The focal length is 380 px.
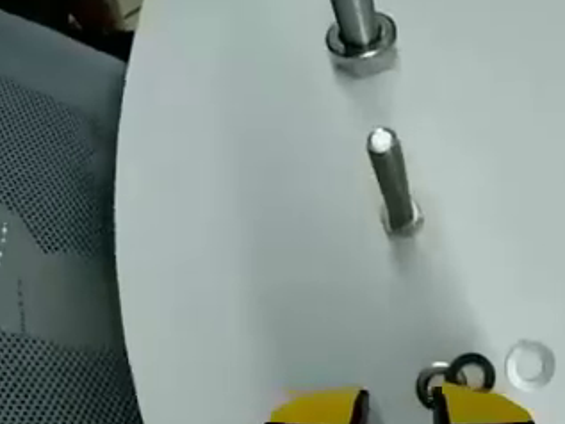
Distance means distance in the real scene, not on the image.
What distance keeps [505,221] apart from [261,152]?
0.122 metres

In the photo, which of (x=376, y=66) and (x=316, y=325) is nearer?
(x=316, y=325)

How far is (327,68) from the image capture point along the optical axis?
7.83 inches

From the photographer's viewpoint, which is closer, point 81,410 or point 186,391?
point 186,391

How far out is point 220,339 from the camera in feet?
0.537

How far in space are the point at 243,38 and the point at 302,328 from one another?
18.9cm

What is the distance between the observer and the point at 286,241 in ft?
0.553

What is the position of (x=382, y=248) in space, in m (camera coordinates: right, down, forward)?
(0.041, 0.015, 0.151)

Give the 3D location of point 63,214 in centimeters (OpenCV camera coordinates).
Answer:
(-15.4, 0.0, 22.9)

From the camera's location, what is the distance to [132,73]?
27.4 centimetres

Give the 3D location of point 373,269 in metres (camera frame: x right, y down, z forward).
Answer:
(0.037, 0.024, 0.150)

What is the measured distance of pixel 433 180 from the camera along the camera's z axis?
0.504 ft

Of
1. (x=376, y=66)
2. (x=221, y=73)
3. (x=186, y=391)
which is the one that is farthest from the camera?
(x=221, y=73)

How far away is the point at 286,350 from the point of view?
0.495 ft

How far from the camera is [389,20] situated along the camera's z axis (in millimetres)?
173

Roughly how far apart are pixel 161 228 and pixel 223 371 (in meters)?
0.083

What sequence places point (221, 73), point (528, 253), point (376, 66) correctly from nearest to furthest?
point (528, 253) → point (376, 66) → point (221, 73)

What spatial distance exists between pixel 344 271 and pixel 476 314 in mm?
57

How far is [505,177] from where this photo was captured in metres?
0.142

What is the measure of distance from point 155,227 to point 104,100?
0.491 ft

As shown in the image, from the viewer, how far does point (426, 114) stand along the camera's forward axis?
0.166 m

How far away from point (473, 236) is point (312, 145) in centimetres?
8.7
